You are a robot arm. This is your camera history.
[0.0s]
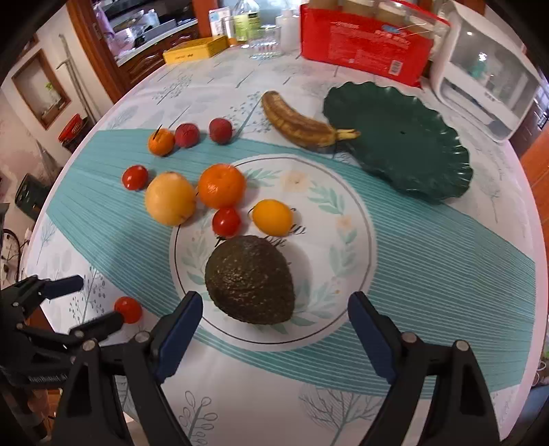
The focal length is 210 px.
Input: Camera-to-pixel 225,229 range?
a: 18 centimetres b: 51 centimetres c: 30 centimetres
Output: a
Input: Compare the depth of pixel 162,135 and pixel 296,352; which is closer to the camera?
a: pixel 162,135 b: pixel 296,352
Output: b
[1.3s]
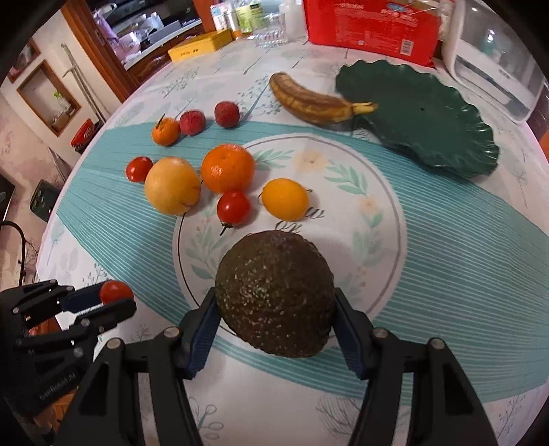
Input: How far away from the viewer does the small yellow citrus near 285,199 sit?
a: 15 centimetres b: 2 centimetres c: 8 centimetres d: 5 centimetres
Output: a
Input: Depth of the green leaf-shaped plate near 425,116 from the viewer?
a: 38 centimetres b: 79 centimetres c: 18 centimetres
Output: c
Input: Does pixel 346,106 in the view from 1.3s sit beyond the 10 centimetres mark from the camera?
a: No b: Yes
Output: b
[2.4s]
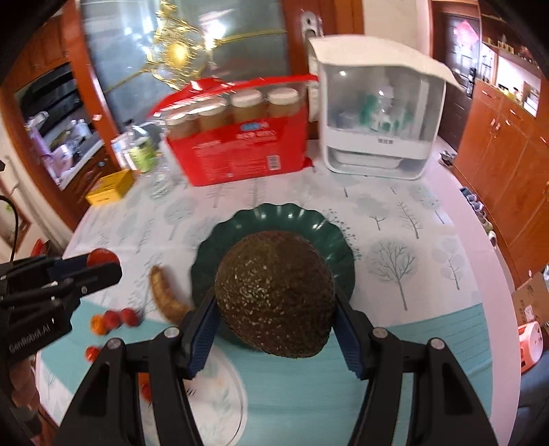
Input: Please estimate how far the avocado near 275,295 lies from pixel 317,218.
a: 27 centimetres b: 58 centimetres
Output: a
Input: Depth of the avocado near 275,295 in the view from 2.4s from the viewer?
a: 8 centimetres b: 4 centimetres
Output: a
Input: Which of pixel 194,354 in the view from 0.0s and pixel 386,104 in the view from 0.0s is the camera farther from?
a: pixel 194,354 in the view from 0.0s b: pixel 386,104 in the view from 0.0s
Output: b
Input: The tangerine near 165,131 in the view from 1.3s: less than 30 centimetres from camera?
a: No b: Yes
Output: b
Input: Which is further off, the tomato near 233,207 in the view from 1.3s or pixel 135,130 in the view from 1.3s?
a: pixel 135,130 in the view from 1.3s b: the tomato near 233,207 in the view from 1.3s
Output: a
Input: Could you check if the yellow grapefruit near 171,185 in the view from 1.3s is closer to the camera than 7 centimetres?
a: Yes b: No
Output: b
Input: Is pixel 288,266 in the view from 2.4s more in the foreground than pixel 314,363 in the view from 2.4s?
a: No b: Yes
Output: b
